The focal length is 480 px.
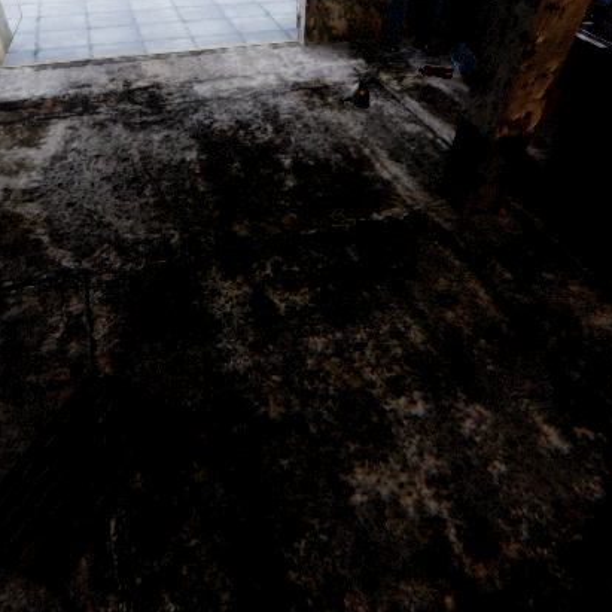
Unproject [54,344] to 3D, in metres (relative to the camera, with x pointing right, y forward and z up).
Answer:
(-2.23, 4.14, -0.33)

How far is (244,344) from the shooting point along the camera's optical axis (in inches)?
168

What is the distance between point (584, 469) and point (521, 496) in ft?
1.89

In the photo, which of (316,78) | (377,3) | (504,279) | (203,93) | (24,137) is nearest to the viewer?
(504,279)

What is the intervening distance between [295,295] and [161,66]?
6011mm

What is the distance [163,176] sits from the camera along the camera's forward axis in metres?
5.94

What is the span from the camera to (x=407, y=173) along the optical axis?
6299 millimetres

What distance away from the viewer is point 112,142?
21.1 feet

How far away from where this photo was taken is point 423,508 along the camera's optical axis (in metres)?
3.46

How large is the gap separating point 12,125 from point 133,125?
1720 millimetres

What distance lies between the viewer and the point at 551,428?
12.9 feet

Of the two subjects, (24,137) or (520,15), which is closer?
(520,15)

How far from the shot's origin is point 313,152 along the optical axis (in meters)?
6.52

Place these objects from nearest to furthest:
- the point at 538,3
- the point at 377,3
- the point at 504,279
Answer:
the point at 538,3
the point at 504,279
the point at 377,3

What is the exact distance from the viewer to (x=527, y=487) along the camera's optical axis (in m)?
3.61

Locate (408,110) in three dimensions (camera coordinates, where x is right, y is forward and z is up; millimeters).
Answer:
(1629, 7518, 3145)

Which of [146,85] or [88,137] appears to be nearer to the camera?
[88,137]

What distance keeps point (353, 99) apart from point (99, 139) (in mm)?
3853

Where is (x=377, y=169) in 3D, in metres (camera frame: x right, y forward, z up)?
(0.95, 6.33, 1.86)

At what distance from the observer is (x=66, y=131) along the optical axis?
654 cm

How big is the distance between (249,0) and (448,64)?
18.4ft

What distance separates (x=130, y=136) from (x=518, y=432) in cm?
602

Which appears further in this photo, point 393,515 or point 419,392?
point 419,392
